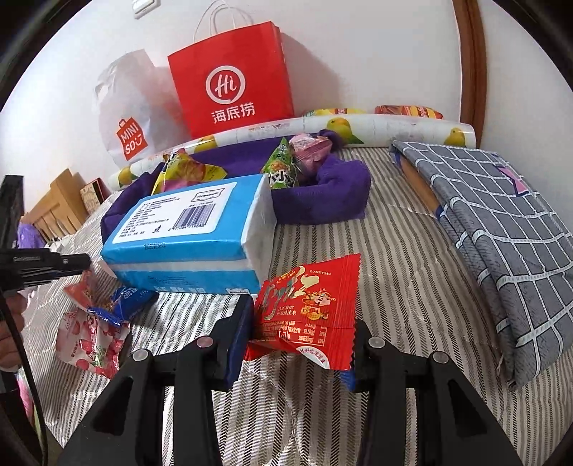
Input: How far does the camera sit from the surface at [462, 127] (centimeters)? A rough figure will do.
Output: About 29 centimeters.
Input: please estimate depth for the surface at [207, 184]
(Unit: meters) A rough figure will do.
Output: About 0.19 meters.
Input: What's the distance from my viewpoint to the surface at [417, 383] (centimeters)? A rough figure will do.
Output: About 6 centimeters.
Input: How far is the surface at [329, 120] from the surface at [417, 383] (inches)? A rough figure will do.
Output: About 15 inches.
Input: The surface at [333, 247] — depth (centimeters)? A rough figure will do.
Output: About 19 centimeters.
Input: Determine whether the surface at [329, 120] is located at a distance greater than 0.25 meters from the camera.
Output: Yes.
